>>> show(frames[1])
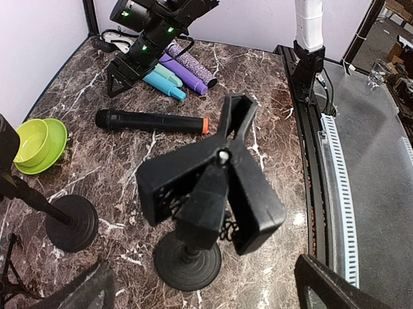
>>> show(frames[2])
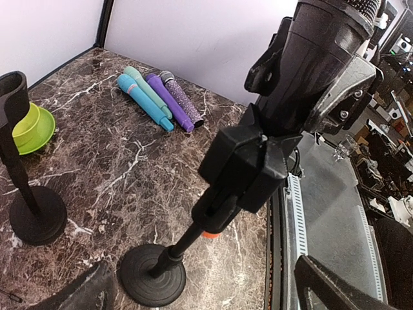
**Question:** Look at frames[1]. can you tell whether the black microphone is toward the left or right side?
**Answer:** left

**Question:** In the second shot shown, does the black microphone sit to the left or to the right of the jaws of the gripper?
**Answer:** right

